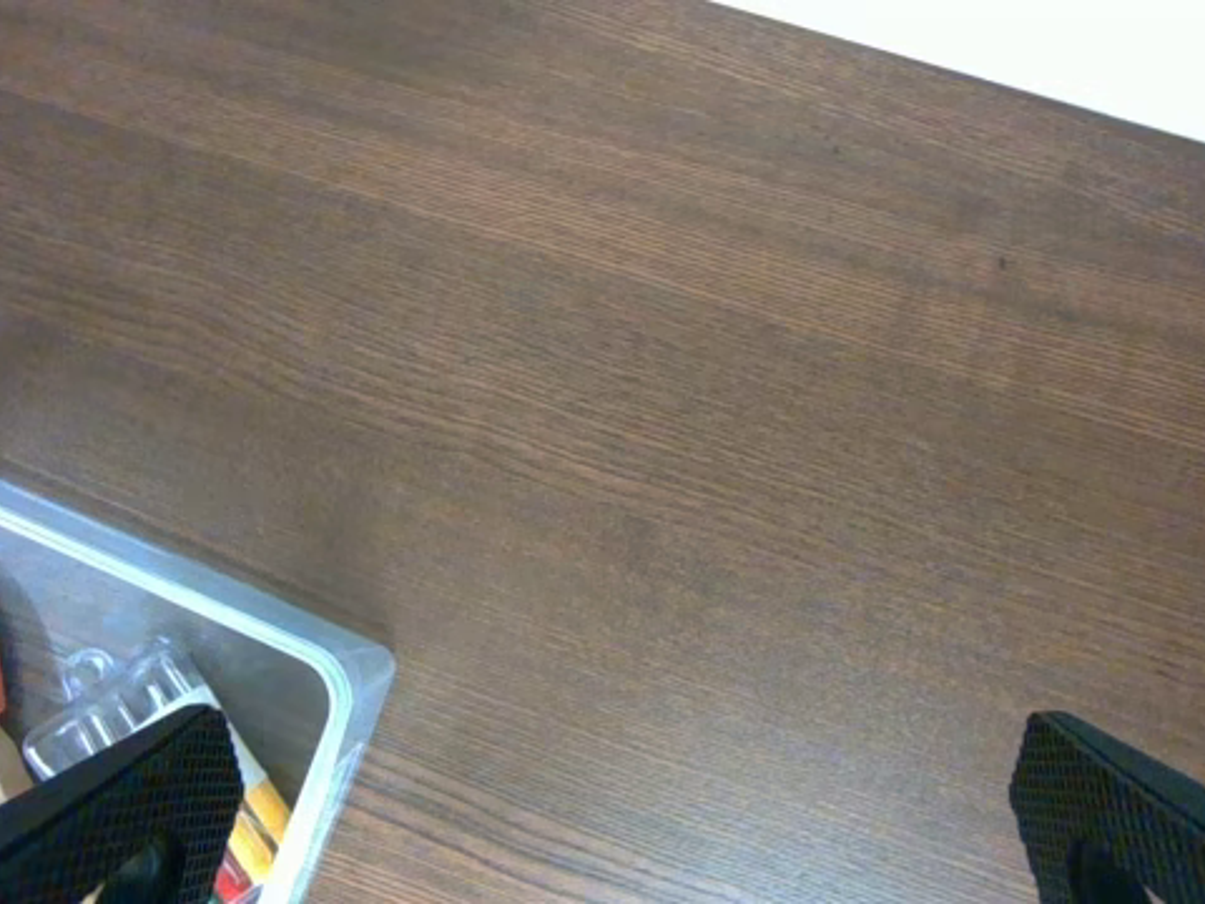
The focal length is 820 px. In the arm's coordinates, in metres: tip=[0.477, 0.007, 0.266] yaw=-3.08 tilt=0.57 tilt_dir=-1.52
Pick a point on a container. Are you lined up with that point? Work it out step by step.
Container: pixel (76, 586)
Where the gripper would land: (615, 616)
Error right in the picture ≈ -0.250 m
Error up in the picture ≈ 0.011 m
Picture right, in the arm's axes = (cos(yaw), sin(yaw)) = (cos(-3.08), sin(-3.08)) = (-0.998, -0.062)
Picture up, in the arm's axes = (-sin(yaw), cos(yaw)) = (0.062, -0.998)
Move = error right * picture right + error up * picture up = -0.250 * (-0.998, -0.062) + 0.011 * (0.062, -0.998) = (0.250, 0.005) m
Target = tip + move = (0.477, 0.007) + (0.250, 0.005) = (0.727, 0.012) m
Length of the move = sqrt(0.250^2 + 0.005^2) = 0.250 m
Lined up (within 0.02 m)? 0.250 >= 0.02, so no
